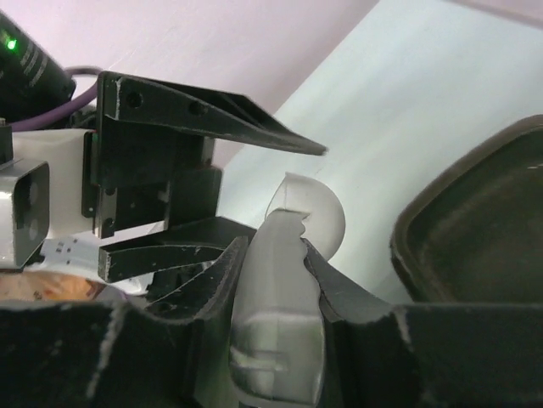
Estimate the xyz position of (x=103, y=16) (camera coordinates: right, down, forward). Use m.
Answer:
(-0.317, -0.350, 0.606)

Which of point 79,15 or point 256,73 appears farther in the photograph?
point 256,73

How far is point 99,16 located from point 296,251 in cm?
69.1

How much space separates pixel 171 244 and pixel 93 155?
6.7 centimetres

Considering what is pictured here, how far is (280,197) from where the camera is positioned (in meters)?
0.184

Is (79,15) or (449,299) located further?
(79,15)

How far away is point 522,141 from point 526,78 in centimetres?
17.5

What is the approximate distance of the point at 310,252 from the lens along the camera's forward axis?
0.401ft

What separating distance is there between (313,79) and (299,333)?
77.2cm

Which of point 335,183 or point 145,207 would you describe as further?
point 335,183

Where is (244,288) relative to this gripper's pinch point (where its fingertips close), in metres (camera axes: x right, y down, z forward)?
(-0.008, 0.007, -0.051)

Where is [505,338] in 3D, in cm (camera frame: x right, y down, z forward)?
(2.2, 1.3, 3.2)

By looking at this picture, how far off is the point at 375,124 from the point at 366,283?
0.290 m

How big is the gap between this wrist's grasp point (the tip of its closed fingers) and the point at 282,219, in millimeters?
15

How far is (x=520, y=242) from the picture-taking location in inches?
15.58

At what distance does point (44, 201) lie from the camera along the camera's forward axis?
0.164 meters

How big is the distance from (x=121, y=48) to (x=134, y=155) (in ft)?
1.918

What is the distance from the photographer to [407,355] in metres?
0.035

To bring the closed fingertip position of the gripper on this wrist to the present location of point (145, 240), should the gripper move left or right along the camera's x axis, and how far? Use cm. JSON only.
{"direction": "left", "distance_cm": 7.7}

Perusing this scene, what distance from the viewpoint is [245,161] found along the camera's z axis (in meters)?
0.818

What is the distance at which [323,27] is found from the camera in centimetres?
77.0

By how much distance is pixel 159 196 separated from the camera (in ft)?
0.729

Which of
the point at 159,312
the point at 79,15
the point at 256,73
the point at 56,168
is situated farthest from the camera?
the point at 256,73

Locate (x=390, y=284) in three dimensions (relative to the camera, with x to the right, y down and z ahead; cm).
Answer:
(16.7, 11.3, 47.9)

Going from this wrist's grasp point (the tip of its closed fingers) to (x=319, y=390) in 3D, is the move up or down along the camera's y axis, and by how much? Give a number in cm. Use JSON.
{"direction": "down", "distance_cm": 2.6}

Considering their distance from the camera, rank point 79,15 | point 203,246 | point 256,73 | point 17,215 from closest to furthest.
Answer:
point 17,215
point 203,246
point 79,15
point 256,73

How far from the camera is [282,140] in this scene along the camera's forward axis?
19.3cm
